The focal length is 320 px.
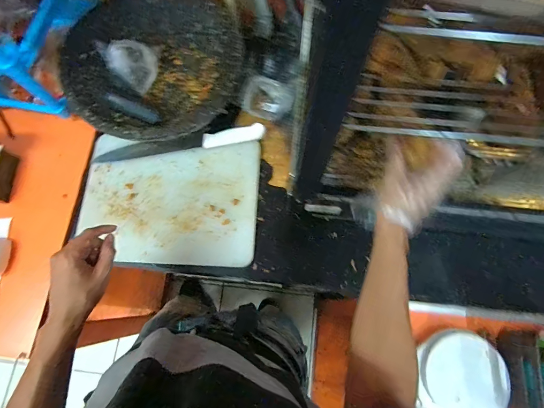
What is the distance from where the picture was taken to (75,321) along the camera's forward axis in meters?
0.401

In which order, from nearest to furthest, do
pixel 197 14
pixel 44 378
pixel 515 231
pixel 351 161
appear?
pixel 44 378 → pixel 351 161 → pixel 515 231 → pixel 197 14

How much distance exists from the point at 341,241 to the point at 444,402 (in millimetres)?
313

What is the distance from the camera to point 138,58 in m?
0.647

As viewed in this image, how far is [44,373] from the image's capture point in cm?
37.4

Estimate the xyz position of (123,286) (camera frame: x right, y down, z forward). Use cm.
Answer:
(-53.6, 29.8, 114.7)

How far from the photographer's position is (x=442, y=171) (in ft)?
1.336

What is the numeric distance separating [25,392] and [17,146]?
22.44 inches

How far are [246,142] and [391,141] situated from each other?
312mm

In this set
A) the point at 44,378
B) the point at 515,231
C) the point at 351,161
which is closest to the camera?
the point at 44,378

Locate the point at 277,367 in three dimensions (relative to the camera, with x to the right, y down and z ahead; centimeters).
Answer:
(0.6, 19.6, 38.2)

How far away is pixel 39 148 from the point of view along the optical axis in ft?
2.237

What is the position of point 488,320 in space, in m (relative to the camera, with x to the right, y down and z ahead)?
(0.397, 0.214, 0.585)

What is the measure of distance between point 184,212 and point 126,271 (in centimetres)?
65.6

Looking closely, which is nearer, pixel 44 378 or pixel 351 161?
pixel 44 378

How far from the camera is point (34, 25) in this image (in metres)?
0.587

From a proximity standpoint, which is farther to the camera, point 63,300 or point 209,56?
point 209,56

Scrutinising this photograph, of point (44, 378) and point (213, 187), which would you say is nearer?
point (44, 378)

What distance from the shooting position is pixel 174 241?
629 mm

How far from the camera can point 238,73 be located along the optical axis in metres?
0.662

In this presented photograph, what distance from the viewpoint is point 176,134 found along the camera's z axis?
620 mm

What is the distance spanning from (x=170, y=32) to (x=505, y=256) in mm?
841

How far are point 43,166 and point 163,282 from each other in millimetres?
637
